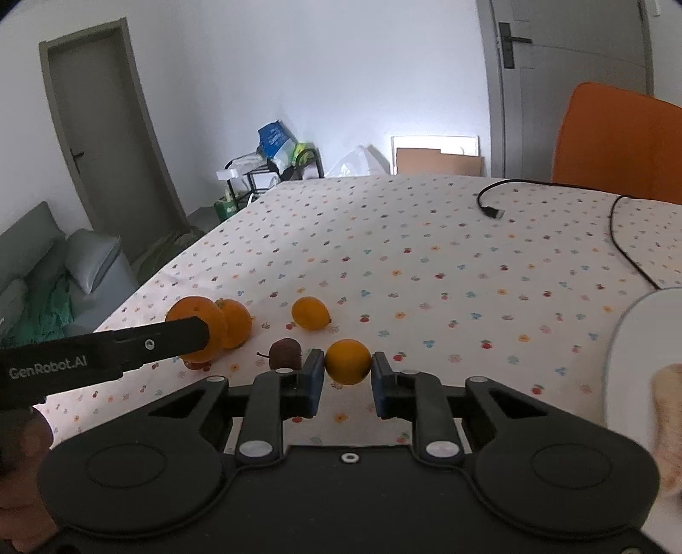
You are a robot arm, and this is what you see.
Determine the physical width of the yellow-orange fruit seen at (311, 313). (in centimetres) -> Roughly 3 cm.
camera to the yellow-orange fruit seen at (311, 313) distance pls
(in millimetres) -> Close to 224 mm.
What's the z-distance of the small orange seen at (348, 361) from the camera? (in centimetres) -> 13 cm, roughly.
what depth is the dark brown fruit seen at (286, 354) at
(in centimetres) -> The dark brown fruit seen at (286, 354) sits about 19 cm away.
